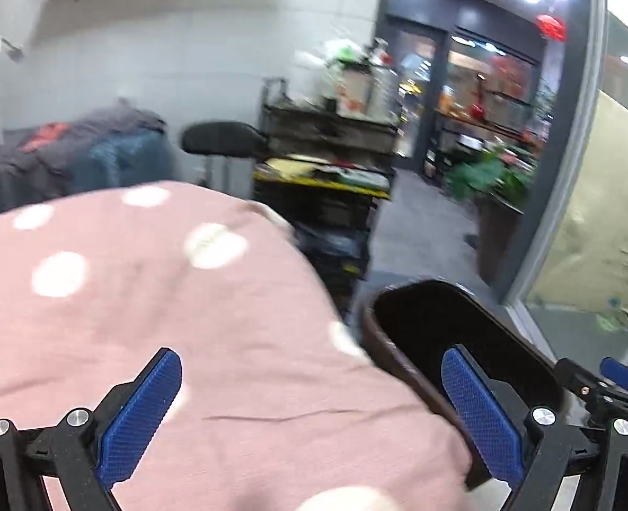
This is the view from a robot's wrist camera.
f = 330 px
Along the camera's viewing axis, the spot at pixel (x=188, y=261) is 0.3 meters out.
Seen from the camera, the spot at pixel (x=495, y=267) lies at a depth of 1.9 meters.
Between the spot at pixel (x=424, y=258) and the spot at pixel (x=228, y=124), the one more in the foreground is the spot at pixel (x=228, y=124).
